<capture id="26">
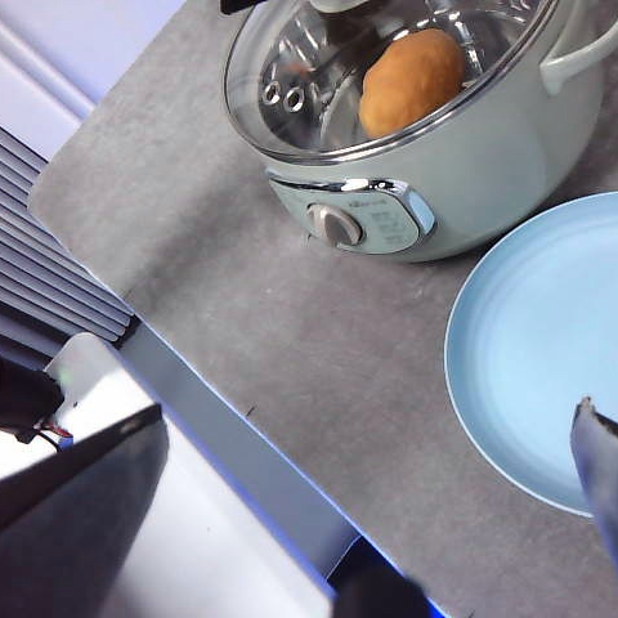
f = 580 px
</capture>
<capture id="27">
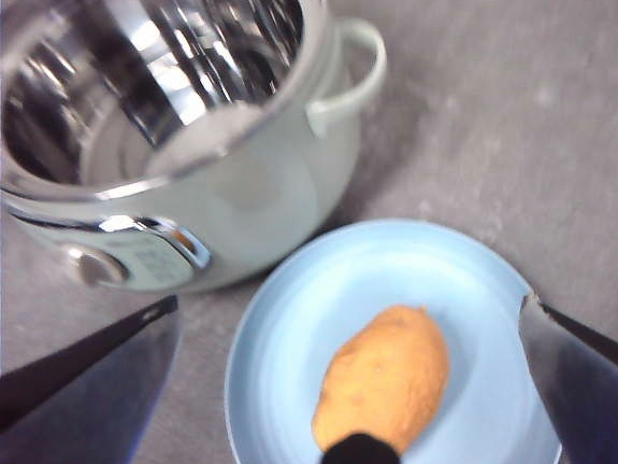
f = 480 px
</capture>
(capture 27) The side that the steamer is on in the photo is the left.
